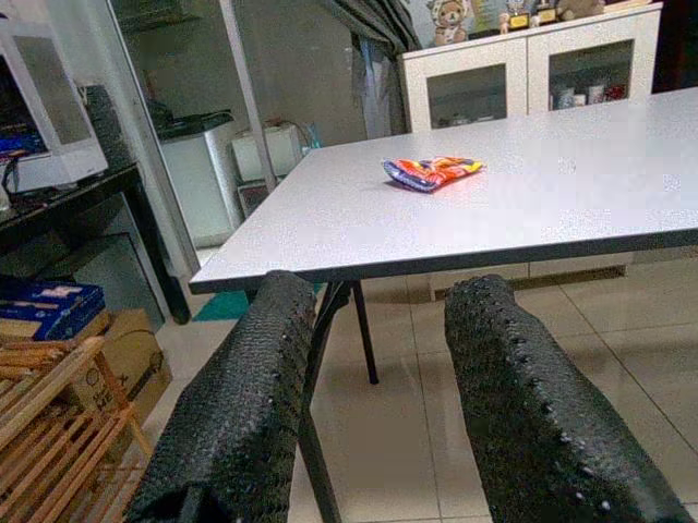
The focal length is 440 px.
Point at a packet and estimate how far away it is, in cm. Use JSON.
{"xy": [430, 170], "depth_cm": 63.3}
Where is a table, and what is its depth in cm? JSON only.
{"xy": [567, 186], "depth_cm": 53.6}
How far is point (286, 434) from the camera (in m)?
0.07
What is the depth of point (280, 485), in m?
0.07
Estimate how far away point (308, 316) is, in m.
0.10
